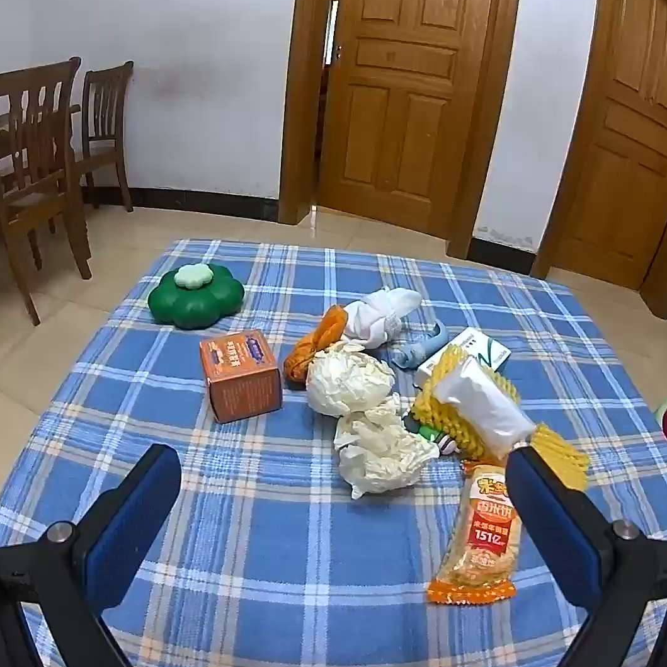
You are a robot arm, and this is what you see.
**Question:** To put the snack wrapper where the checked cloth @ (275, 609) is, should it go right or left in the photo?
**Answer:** Left

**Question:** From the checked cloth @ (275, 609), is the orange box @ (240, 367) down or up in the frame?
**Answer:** Up

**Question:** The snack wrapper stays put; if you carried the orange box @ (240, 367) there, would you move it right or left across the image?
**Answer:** Right

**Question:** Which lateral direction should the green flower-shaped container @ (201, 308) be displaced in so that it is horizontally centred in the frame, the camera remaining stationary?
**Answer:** Right

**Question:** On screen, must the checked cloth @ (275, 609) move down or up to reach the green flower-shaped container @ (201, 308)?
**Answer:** Up

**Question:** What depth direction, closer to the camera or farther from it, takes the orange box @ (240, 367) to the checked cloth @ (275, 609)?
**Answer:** Closer

